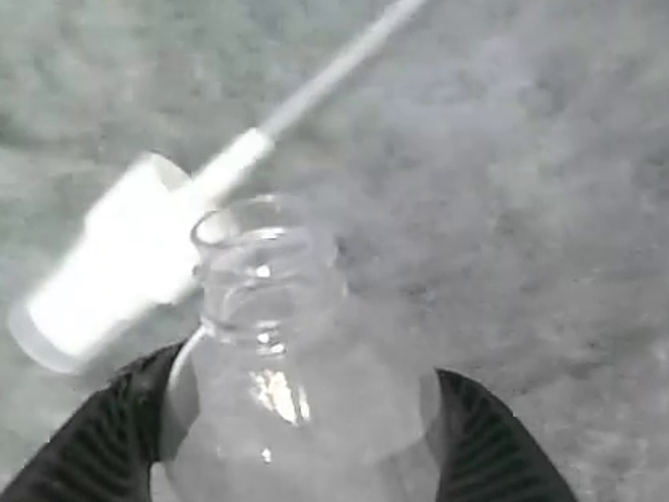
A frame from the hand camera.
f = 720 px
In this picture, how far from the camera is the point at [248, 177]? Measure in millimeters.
152 mm.
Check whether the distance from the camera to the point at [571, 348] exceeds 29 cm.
No.
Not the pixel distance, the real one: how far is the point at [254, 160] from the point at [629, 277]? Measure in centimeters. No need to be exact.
9 cm.
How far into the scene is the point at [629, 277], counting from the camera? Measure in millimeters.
169 mm.
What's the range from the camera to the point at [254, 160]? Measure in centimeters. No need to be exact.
15 cm.
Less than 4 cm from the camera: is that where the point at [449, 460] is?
No.
